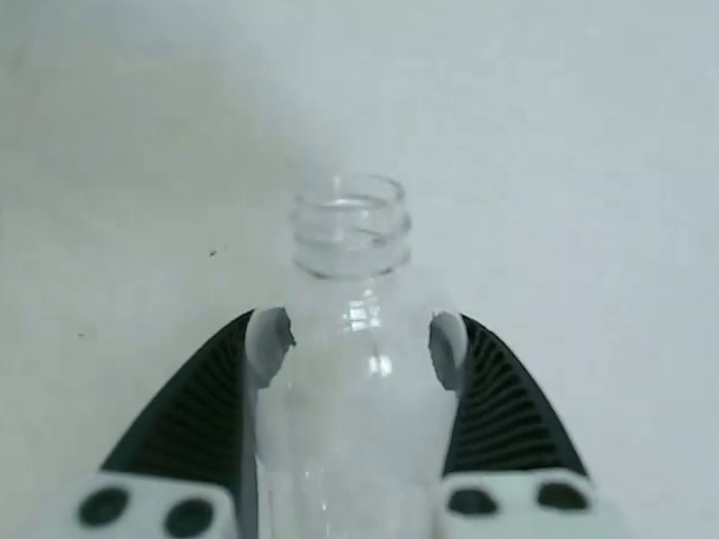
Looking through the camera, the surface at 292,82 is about 5.8 inches away.
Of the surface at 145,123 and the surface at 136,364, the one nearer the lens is the surface at 145,123.
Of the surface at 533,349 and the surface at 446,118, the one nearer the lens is the surface at 446,118.
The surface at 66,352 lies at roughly 6.6 inches from the camera.
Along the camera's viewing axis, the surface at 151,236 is 6.1 inches out.
